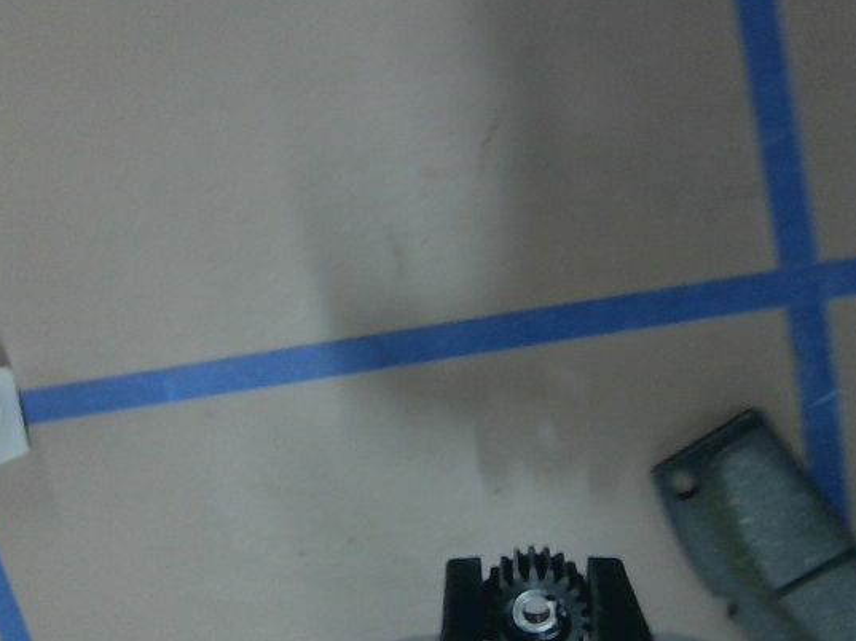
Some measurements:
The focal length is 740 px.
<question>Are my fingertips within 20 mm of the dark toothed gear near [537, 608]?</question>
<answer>yes</answer>
